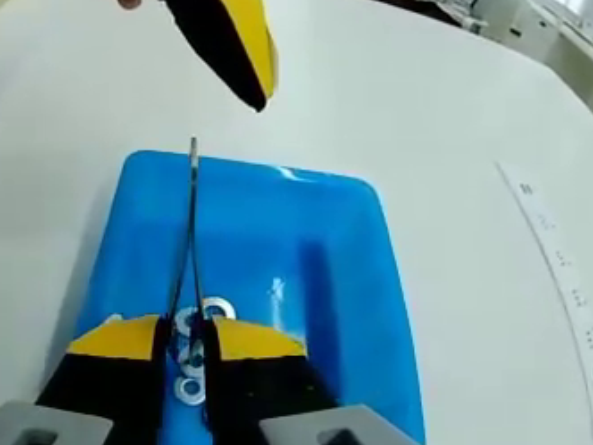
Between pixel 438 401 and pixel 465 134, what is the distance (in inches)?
11.14

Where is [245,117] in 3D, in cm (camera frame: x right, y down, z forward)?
(-3.8, -8.1, 28.2)

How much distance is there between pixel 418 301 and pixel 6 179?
263mm

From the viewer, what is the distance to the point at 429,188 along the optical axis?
0.966 feet

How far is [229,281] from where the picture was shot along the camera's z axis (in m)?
0.191

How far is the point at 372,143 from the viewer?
31.0 centimetres

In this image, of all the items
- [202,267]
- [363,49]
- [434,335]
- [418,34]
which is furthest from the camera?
[418,34]

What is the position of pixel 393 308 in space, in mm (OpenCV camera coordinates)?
(42, 36, 152)

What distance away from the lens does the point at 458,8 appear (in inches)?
67.74

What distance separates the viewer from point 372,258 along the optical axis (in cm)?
17.3

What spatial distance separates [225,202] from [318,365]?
0.093 metres

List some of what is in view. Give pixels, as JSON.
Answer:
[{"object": "tweezers", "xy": [192, 204]}]

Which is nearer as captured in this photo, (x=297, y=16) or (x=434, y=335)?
(x=434, y=335)

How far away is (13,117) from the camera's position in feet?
0.683

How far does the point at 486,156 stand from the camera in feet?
1.181

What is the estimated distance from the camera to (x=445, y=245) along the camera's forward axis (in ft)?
0.852

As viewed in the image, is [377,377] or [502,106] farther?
[502,106]

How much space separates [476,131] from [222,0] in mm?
372
